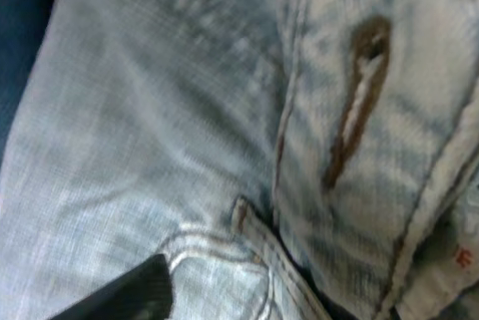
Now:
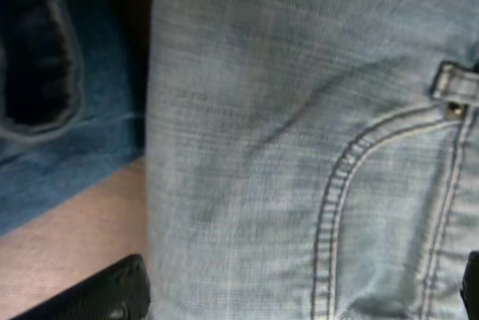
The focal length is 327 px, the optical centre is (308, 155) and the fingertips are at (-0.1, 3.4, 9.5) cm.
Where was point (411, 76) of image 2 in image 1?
[211, 196]
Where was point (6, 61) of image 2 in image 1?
out of view
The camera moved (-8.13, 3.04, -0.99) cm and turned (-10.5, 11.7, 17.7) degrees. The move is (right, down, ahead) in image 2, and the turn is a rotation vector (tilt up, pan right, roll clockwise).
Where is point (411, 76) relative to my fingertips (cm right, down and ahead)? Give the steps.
Same point in image 1: (211, 196)
Lens distortion: small
With the camera's turn undone = (211, 196) rotated by (10.5, -11.7, -17.7) degrees = (145, 178)
Disparity in x = 145 - 411 = -266 px
Pixels from centre = 145 - 308 = -163 px
Depth = (focal length * move right - pixels from centre * move ahead) / disparity = (327 * (-8.13) - (-163) * (-0.99)) / (-266) = (-2658.51 - 161.37) / (-266) = -2819.88 / (-266) = 10.6 cm
Right of the camera = (x - centre x) * depth / focal length = (411 - 308) * 10.6 / 327 = 3.3 cm
Down from the camera = (y - centre y) * depth / focal length = (76 - 155) * 10.6 / 327 = -2.6 cm
Offset = (right, down, depth) - fingertips = (3.3, -2.6, 10.6) - (-0.1, 3.4, 9.5) = (3.4, -6.0, 1.1) cm
Would the fingertips close on that exact spot? no
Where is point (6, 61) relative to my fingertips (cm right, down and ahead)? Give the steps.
Same point in image 1: out of view, so can't triangulate
Estimated depth: about 8.4 cm
Right of the camera = (x - centre x) * depth / focal length = (6 - 308) * 8.4 / 327 = -7.8 cm
Down from the camera = (y - centre y) * depth / focal length = (61 - 155) * 8.4 / 327 = -2.4 cm
Offset = (right, down, depth) - fingertips = (-7.8, -2.4, 8.4) - (-0.1, 3.4, 9.5) = (-7.7, -5.8, -1.1) cm
Would the fingertips close on that exact spot? no
